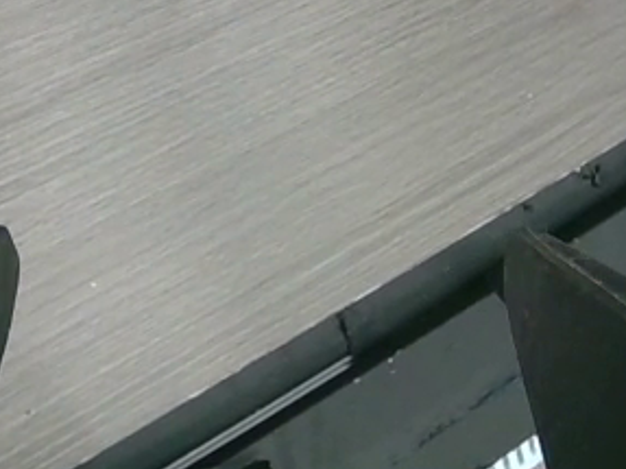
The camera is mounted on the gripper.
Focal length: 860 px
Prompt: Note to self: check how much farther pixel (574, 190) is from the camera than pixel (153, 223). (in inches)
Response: 5.9 inches

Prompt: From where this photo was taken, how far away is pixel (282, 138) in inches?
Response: 16.4 inches

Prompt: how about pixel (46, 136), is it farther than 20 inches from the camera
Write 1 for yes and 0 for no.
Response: 0

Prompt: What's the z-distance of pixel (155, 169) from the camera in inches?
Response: 15.3 inches

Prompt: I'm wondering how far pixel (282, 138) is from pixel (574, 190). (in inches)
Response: 8.7 inches

